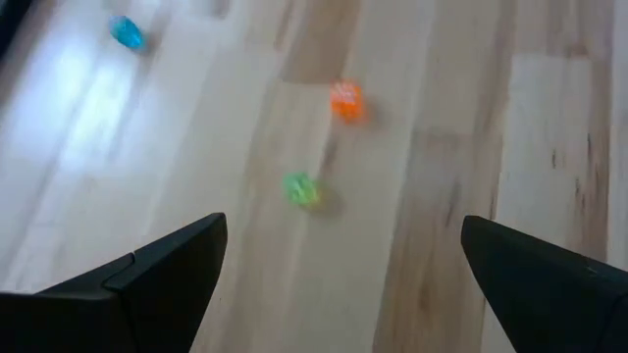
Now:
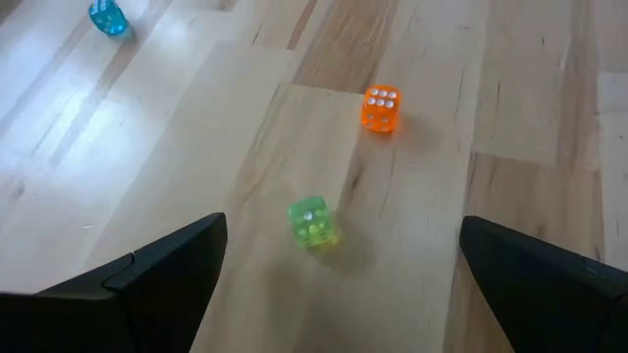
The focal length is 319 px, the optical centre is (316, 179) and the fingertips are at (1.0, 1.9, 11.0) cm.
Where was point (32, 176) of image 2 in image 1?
[96, 170]
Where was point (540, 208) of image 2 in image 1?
[457, 169]
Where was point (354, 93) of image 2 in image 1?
[328, 85]
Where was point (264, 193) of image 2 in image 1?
[265, 173]
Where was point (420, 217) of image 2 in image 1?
[374, 181]
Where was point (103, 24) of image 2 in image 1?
[124, 39]
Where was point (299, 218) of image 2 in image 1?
[291, 187]
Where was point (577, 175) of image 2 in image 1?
[487, 140]
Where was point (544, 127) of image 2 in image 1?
[468, 104]
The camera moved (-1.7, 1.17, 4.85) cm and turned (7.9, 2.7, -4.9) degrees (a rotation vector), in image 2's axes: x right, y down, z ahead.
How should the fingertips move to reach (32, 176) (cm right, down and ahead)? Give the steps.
In image 1: (96, 170)
Lens distortion: small
Without the rotation = (96, 170) rotated by (-7.9, -2.7, 4.9) degrees = (72, 194)
Parallax in x = 72 - 32 = 40 px
Pixels from centre = 72 - 316 = -244 px
Depth = (focal length · move right - pixels from centre · move ahead) / parallax = (319 · (-1.7) - (-244) · 4.85) / 40 = (-542.3 - (-1183.4)) / 40 = 641.1 / 40 = 16.0 cm
Right of the camera ≈ -14.5 cm
Down from the camera ≈ -0.1 cm
Offset = (right, down, depth) - fingertips = (-14.5, -0.1, 16.0) - (1.0, 1.9, 11.0) = (-15.5, -2.0, 5.0) cm
Between the fingers? no
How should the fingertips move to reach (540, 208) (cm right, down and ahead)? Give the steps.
In image 1: (457, 169)
Lens distortion: small
Without the rotation = (457, 169) rotated by (-7.9, -2.7, 4.9) degrees = (439, 224)
Parallax in x = 439 - 540 = -101 px
Pixels from centre = 439 - 316 = 123 px
Depth = (focal length · move right - pixels from centre · move ahead) / parallax = (319 · (-1.7) - 123 · 4.85) / (-101) = (-542.3 - 596.55) / (-101) = -1138.85 / (-101) = 11.3 cm
Right of the camera = (x - centre x) · depth / focal length = (540 - 316) · 11.3 / 319 = 7.9 cm
Down from the camera = (y - centre y) · depth / focal length = (208 - 179) · 11.3 / 319 = 1.0 cm
Offset = (right, down, depth) - fingertips = (7.9, 1.0, 11.3) - (1.0, 1.9, 11.0) = (6.9, -0.9, 0.3) cm
Between the fingers? no
